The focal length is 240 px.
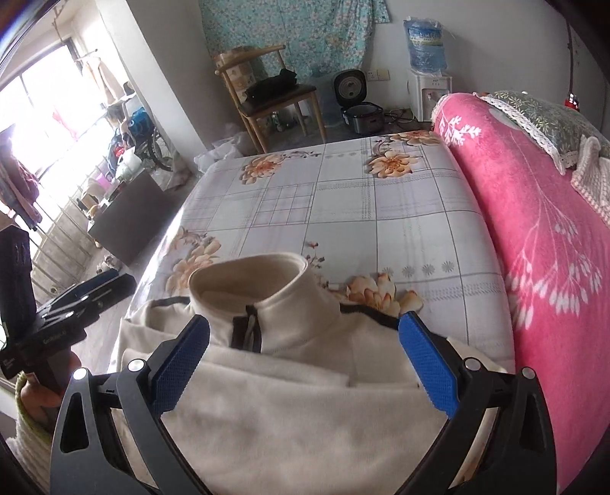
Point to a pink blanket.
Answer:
(534, 236)

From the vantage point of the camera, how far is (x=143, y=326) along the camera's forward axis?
11.30 inches

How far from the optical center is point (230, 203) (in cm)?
44.1

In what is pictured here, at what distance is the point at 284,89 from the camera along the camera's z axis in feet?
3.558

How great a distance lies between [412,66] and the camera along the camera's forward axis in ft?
3.470

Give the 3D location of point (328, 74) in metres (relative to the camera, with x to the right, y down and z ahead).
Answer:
(0.191, -1.281, 1.331)

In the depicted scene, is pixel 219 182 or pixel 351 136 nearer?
pixel 219 182

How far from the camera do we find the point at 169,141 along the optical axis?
1.516 metres

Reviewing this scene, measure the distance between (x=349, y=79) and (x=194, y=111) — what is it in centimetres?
106.1

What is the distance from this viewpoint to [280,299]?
20.9 centimetres

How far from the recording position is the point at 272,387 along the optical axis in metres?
0.192

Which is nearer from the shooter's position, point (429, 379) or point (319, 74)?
point (429, 379)

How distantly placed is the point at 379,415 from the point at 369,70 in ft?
6.167

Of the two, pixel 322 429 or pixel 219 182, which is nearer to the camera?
pixel 322 429

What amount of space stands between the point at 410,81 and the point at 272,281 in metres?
1.749

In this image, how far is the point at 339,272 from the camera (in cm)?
28.2

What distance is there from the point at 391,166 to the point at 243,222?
27.6cm

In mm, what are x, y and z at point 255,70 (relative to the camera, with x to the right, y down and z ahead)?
(-360, -1387, 1369)
